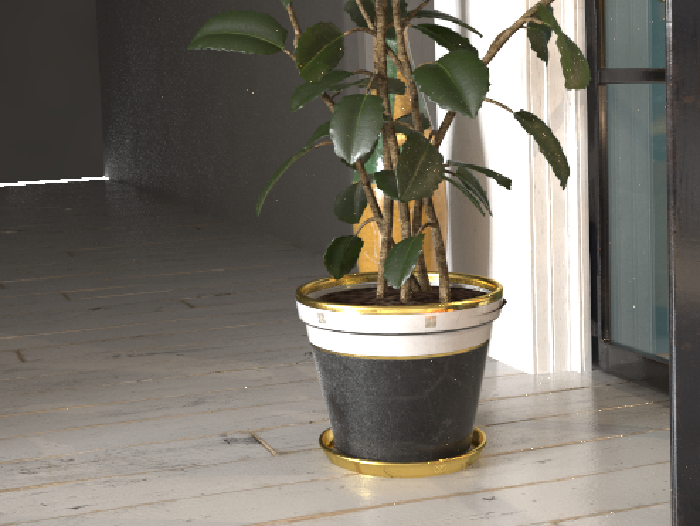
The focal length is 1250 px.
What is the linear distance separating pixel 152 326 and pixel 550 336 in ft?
3.74

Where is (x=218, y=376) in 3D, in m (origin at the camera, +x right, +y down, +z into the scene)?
(-0.30, 0.25, 2.83)

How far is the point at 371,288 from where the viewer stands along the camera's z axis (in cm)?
235

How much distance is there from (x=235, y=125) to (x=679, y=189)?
3.88 meters

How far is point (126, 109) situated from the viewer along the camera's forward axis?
7.55 metres

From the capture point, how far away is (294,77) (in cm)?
473

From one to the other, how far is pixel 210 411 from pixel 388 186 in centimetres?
70

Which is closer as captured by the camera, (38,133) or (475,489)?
(475,489)

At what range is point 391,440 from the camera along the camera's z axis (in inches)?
83.2

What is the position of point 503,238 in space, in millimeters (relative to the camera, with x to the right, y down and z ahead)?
(340, -55, 2836)

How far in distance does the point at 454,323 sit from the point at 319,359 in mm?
250

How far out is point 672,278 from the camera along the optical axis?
1.77 m

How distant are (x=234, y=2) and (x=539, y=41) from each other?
335cm

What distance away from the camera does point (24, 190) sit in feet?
24.9

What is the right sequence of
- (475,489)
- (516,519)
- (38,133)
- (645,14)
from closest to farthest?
(516,519), (475,489), (645,14), (38,133)

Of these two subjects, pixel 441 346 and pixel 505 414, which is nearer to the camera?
pixel 441 346

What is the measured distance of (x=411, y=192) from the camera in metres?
2.01

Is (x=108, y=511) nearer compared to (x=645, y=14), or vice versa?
(x=108, y=511)

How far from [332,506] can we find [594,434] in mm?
590

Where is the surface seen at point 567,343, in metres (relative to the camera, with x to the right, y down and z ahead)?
(0.47, 0.17, 2.80)

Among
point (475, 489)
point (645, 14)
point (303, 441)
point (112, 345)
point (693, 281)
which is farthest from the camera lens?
point (112, 345)

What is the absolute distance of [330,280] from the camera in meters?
2.32

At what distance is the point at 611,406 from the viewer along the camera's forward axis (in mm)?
2525
